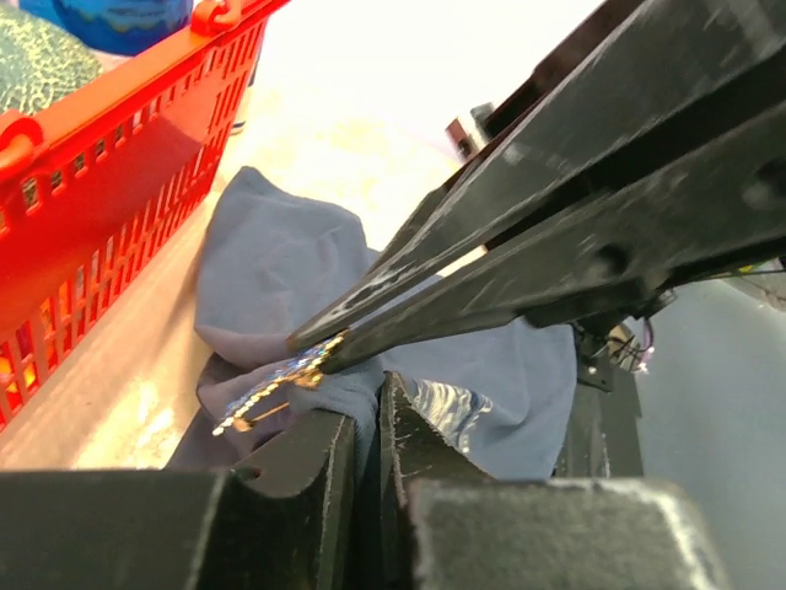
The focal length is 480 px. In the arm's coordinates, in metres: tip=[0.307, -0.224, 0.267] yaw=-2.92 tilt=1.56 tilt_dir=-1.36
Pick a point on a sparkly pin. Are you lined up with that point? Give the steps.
Sparkly pin: at (301, 371)
Where the gripper would land if it went straight down: (374, 377)
Gap right in the image ≈ -0.025 m
Gap up in the image ≈ -0.014 m
Image right, in the arm's axes = (cos(yaw), sin(yaw)) = (cos(-2.92), sin(-2.92)) = (-0.976, -0.220)
Image up, in the arm's axes = (-sin(yaw), cos(yaw)) = (0.220, -0.976)
Move = gap right × image right + gap up × image up = -0.025 × (-0.976, -0.220) + (-0.014) × (0.220, -0.976) = (0.021, 0.019) m
New position = tip + move = (0.307, -0.224) + (0.021, 0.019) = (0.328, -0.205) m
Distance to move = √(0.021² + 0.019²) = 0.028 m
Lined up (within 0.02 m)? 0.028 ≥ 0.02, so no
